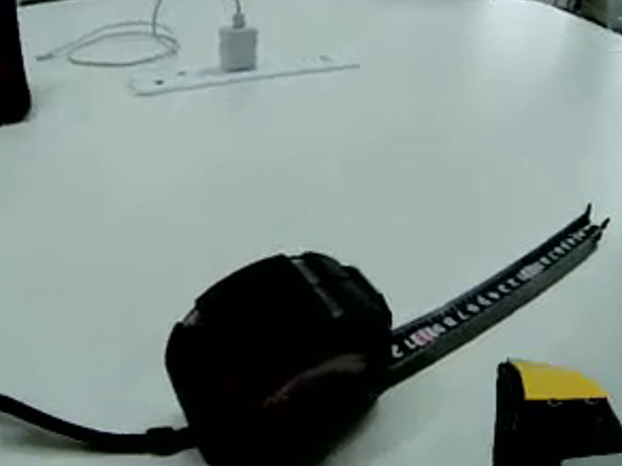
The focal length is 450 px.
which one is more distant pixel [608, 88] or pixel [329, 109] pixel [608, 88]
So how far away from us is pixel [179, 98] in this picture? 43.9 centimeters
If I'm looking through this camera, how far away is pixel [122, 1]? 79.4 centimeters
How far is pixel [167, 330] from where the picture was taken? 22.7 centimeters
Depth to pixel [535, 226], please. 32.9 centimeters
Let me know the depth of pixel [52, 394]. 18.4 centimeters
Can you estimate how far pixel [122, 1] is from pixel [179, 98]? 55.3 centimeters
